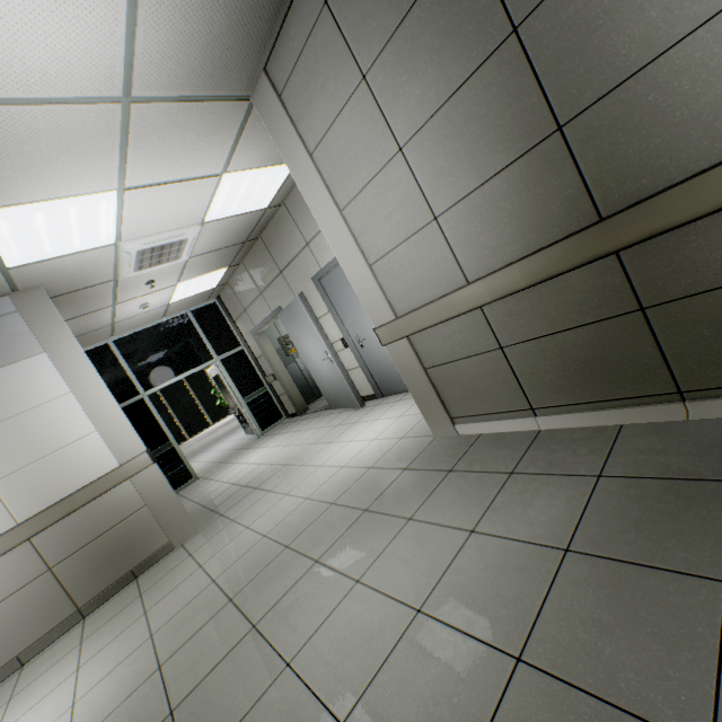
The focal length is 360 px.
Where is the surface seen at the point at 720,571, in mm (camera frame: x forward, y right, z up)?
(1186, 1180, -691)

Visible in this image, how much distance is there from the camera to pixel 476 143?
2.00m

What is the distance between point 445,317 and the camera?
262cm

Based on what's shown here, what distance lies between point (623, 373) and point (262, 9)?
312 cm

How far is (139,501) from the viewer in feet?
13.4

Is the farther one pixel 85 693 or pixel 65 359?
pixel 65 359

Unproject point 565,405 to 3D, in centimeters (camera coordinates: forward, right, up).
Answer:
(234, 133, -29)

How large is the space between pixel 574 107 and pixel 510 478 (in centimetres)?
196

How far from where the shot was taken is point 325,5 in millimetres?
2230

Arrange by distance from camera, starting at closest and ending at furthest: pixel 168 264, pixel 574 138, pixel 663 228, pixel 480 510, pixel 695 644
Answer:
1. pixel 695 644
2. pixel 663 228
3. pixel 574 138
4. pixel 480 510
5. pixel 168 264

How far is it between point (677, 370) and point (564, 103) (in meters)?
1.42

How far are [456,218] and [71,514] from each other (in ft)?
15.1

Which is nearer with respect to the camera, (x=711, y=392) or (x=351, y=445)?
(x=711, y=392)

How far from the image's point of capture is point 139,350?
288 inches

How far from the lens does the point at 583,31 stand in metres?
1.52

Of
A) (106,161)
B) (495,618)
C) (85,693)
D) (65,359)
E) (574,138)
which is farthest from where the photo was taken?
(65,359)

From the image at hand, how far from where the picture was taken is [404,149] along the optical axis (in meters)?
2.30

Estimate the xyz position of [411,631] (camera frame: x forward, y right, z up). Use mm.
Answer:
(1571, 219, -1176)

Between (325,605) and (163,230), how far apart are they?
422 centimetres

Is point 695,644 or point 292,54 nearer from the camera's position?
point 695,644

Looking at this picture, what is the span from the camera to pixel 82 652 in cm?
296

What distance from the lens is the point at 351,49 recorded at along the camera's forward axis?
7.36 ft

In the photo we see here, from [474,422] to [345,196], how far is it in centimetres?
206
